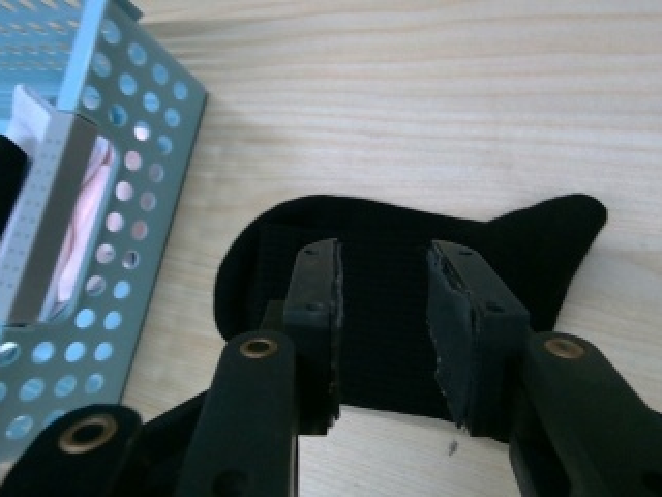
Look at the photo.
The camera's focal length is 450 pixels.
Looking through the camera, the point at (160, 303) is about 23.8 centimetres away.
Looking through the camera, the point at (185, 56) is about 27.0 centimetres away.
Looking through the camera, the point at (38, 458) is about 5.3 centimetres away.
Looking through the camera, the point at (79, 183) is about 17.4 centimetres away.
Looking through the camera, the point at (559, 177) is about 17.9 centimetres away.
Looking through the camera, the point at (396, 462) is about 17.9 centimetres away.
